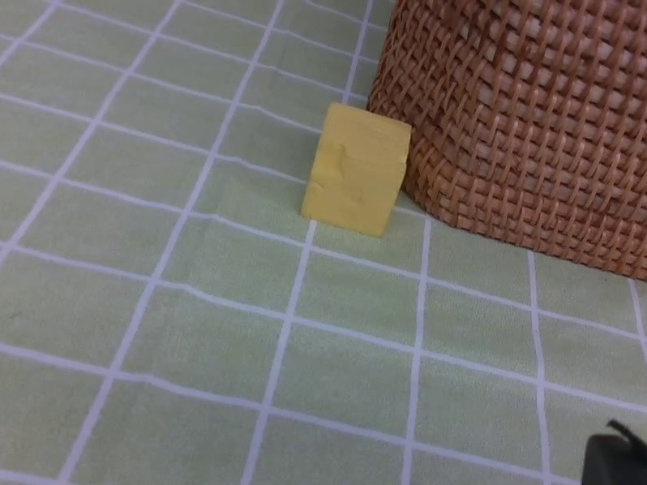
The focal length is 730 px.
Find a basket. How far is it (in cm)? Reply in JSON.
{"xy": [628, 138], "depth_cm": 27.2}
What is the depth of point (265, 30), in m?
0.376
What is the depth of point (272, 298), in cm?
25.5
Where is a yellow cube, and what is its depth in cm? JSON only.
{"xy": [355, 169], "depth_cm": 27.1}
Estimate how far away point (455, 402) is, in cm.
24.6
